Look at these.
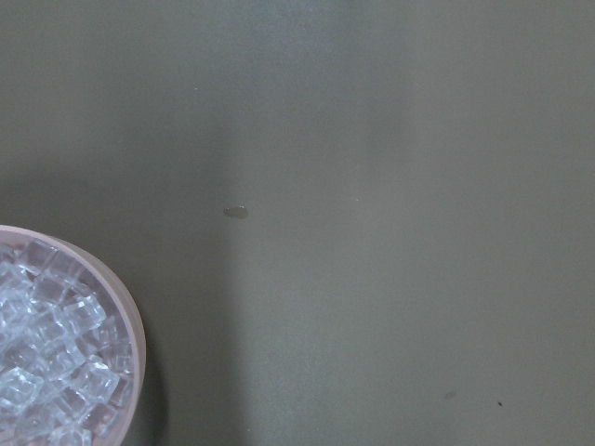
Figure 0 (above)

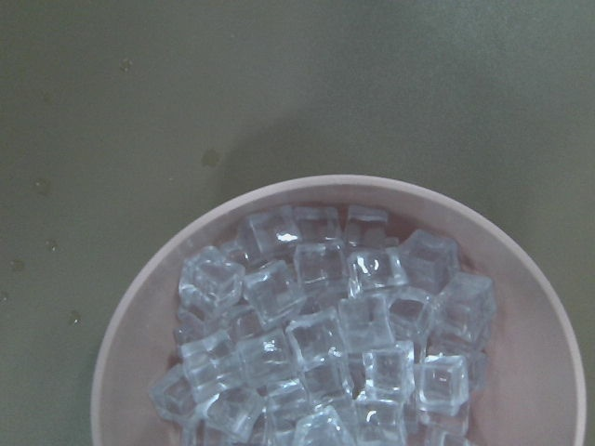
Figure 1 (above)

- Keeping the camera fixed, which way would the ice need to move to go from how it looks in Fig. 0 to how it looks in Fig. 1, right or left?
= right
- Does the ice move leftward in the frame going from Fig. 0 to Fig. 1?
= no
